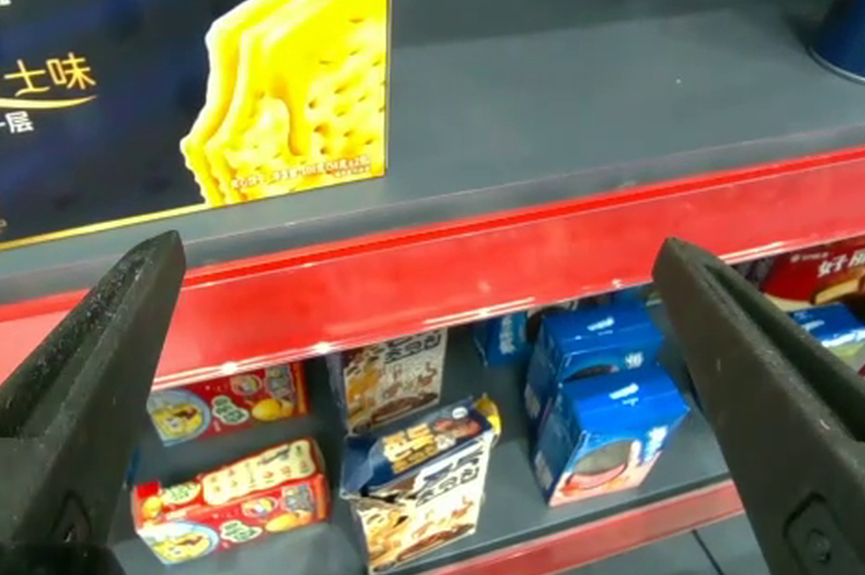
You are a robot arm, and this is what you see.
> Estimate the camera's range to the blue cracker box at pixel (617, 412). (Unit: millimetres)
491
> Hey, how wide's the blue cracker box at pixel (617, 412) in millimetres?
128
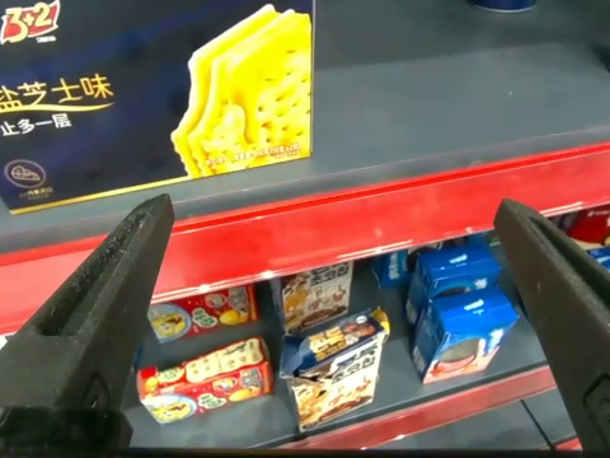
> Estimate the camera's range to the blue cracker box at pixel (467, 323). (Unit: millimetres)
490
